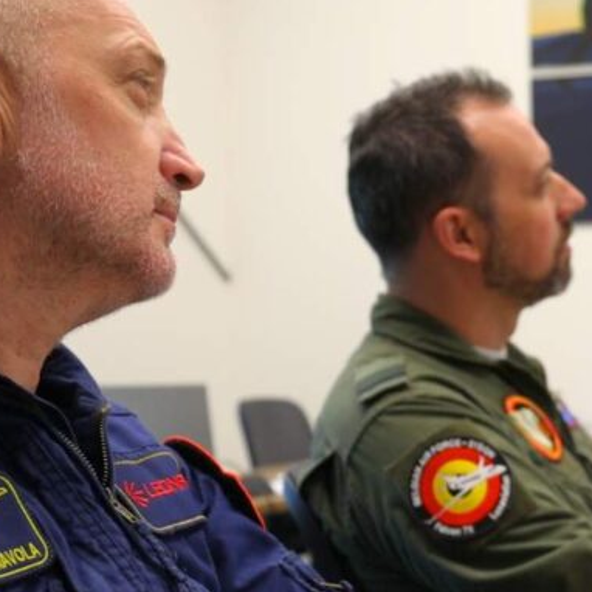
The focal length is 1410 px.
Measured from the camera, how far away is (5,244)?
1.10 m

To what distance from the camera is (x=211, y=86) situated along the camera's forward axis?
19.1ft

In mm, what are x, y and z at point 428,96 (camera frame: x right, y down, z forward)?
(193, -289, 2063)

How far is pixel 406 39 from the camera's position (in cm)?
573

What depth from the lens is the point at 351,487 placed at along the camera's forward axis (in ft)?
5.58

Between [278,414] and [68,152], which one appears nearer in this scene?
[68,152]

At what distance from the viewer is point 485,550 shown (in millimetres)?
1600

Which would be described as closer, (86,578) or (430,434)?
(86,578)

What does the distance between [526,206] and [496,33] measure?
3.68m

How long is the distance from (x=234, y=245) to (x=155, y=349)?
856mm

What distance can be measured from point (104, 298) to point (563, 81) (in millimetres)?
4529

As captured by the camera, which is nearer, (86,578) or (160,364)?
(86,578)

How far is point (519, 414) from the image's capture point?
1894 mm

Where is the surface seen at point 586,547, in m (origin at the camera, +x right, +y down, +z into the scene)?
(0.33, 0.29, 1.59)

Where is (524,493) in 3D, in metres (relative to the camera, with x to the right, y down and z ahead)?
(0.26, 0.23, 1.61)

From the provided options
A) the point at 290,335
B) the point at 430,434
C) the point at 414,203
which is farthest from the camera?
the point at 290,335

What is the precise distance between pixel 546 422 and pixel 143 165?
0.96 m

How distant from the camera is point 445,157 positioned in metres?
2.04

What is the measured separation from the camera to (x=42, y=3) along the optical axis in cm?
114

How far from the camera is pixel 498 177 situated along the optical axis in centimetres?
203

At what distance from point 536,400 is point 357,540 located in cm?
40

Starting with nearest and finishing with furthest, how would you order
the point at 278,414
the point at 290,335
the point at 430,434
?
the point at 430,434, the point at 278,414, the point at 290,335

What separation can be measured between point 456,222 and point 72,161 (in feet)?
3.17
